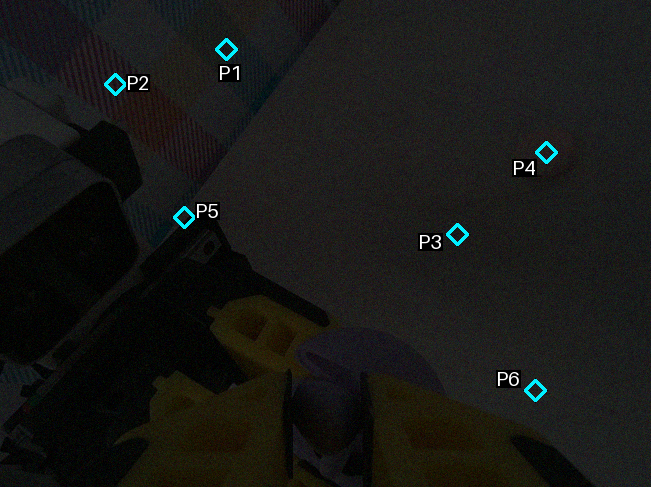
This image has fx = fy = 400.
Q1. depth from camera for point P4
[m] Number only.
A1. 0.354

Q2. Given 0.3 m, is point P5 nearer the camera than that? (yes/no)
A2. no

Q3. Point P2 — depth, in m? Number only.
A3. 0.607

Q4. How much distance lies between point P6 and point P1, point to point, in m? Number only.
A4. 0.686

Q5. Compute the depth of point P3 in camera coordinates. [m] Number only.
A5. 0.382

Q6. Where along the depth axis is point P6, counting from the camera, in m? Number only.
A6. 0.289

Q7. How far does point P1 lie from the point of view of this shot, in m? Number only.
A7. 0.697

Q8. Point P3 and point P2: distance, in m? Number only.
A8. 0.553

